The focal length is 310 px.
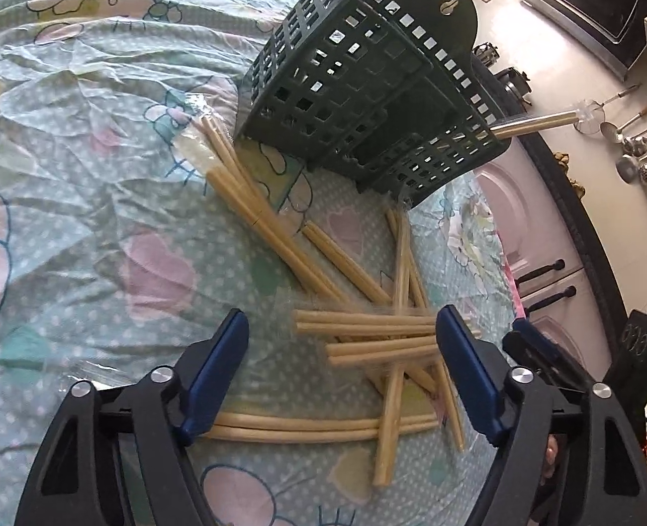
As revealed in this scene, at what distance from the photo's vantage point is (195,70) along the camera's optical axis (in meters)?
0.16

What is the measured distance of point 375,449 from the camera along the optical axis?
13.9 cm

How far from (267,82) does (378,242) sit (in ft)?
0.43

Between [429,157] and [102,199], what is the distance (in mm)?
206

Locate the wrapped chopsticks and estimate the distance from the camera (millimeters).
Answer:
[368,330], 142 millimeters

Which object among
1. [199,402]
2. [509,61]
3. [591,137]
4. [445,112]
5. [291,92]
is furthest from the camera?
[509,61]

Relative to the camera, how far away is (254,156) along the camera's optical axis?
0.552ft

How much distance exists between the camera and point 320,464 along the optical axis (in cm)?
11.7

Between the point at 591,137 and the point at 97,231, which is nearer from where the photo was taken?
the point at 97,231

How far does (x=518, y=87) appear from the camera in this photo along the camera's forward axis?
3.021ft

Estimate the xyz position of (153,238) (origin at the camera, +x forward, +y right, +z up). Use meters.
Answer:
(0.111, -0.069, 0.009)

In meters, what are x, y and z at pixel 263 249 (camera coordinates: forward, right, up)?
(0.146, -0.029, 0.006)

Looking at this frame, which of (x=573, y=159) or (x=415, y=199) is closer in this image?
(x=415, y=199)

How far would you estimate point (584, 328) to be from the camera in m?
0.40

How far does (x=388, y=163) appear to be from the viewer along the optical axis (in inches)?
8.27

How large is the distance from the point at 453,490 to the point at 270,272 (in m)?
0.20

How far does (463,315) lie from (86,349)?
0.28 m

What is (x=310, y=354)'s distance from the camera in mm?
141
